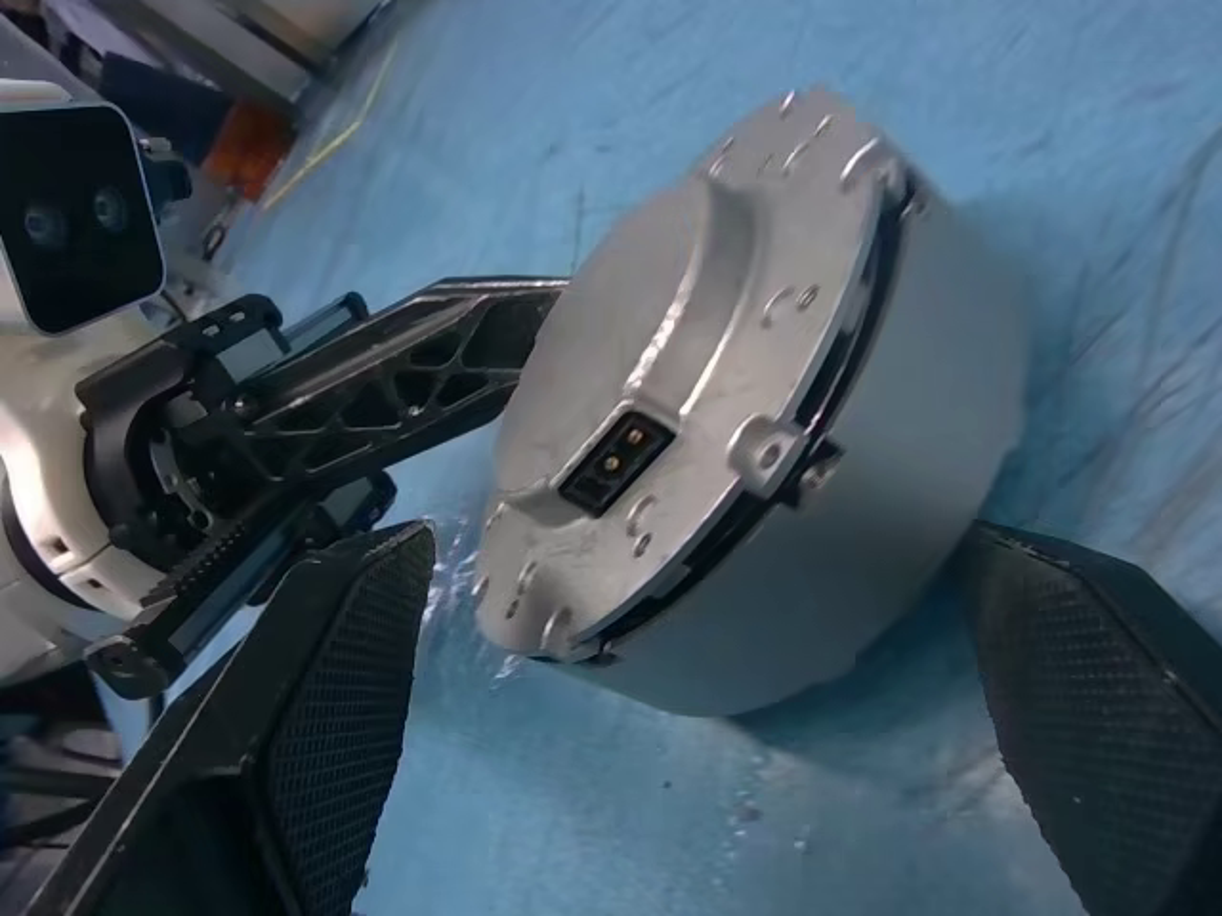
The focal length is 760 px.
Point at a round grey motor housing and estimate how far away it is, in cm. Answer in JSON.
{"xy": [760, 428], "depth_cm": 8.0}
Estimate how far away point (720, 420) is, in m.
0.084
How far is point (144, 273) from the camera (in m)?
0.155
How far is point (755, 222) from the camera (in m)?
0.095
